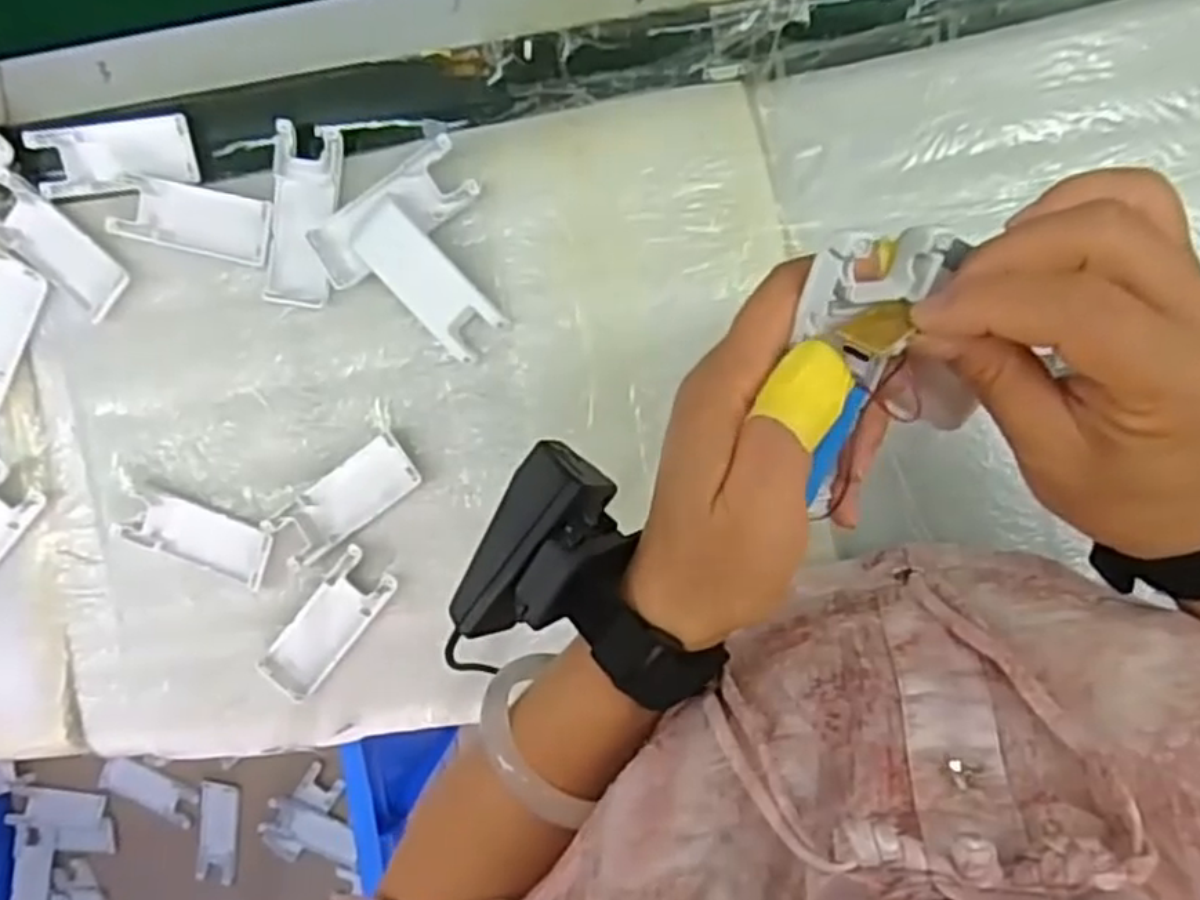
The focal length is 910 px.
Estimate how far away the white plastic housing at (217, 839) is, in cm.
91.8
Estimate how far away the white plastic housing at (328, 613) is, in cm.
57.6
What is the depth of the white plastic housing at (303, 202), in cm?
54.8
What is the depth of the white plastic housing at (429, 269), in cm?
53.8
